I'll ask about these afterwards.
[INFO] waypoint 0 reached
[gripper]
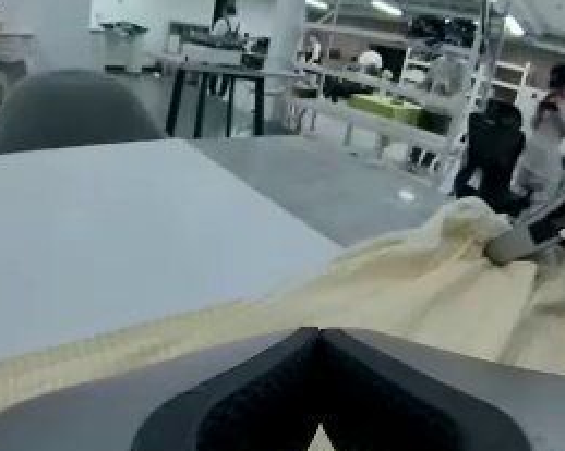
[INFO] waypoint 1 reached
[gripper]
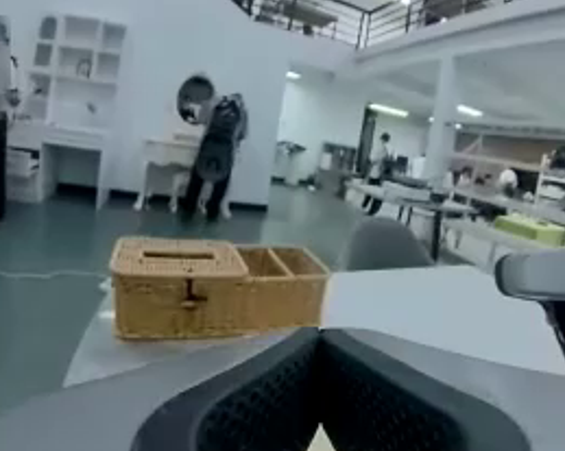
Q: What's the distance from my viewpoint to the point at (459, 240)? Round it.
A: Roughly 437cm from the viewpoint.
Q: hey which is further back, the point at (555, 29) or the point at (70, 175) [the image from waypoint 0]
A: The point at (555, 29).
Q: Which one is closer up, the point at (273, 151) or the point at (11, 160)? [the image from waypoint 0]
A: The point at (11, 160) is the nearer one.
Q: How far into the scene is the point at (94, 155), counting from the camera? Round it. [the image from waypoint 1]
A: Estimated at 344cm.
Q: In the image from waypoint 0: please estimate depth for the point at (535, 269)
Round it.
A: Close to 26cm.
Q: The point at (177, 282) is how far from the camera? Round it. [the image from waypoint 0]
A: Depth: 24cm.
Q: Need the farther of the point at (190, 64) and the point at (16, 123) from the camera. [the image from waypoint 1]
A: Probably the point at (190, 64).
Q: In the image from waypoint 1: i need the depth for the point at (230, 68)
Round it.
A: Roughly 355cm.
